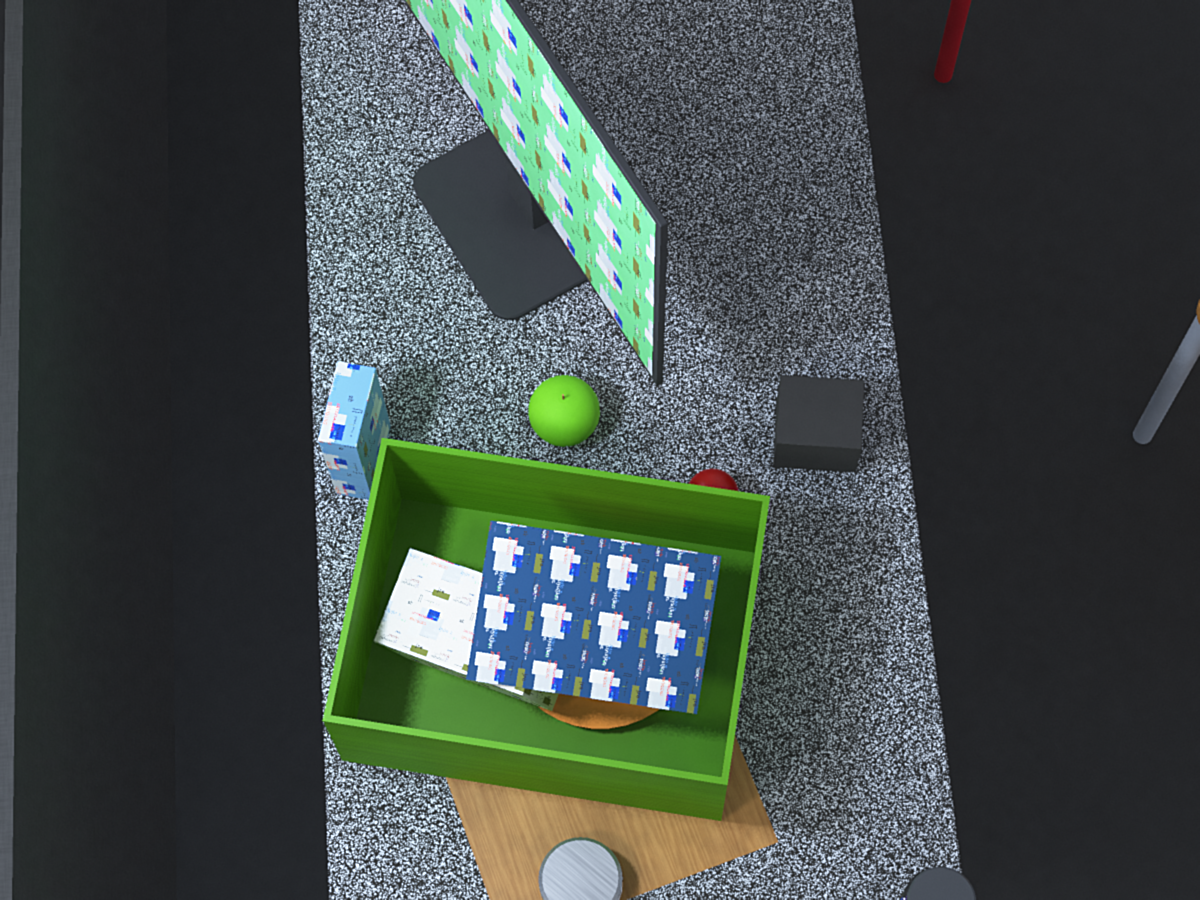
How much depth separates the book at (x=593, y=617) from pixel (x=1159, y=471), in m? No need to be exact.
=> The gap is 1.1 metres.
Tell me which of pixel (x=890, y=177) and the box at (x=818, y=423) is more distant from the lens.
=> Pixel (x=890, y=177) is the farther one.
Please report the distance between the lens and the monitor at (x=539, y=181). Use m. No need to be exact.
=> The monitor at (x=539, y=181) sits about 2.5 metres away.
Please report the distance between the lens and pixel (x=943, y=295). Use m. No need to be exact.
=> Close to 3.6 metres.
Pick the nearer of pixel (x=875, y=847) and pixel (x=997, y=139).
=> Pixel (x=875, y=847).
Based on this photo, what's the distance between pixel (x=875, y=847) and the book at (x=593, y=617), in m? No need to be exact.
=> That's roughly 0.4 metres.
